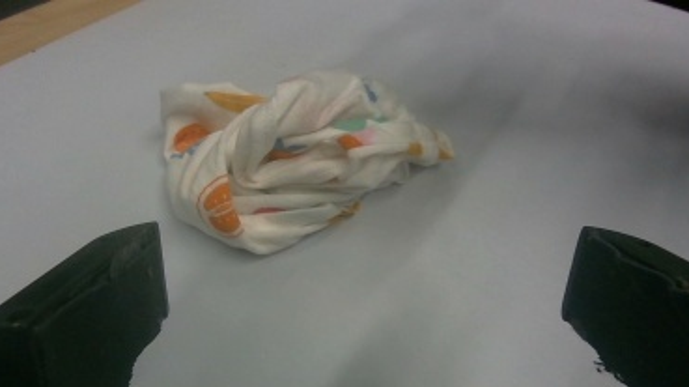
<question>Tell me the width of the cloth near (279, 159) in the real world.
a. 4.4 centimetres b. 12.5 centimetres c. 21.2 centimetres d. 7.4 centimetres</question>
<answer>d.</answer>
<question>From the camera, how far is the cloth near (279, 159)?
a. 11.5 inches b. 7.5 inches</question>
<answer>b.</answer>
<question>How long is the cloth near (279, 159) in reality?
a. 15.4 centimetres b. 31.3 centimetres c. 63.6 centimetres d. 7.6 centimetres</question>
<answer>a.</answer>
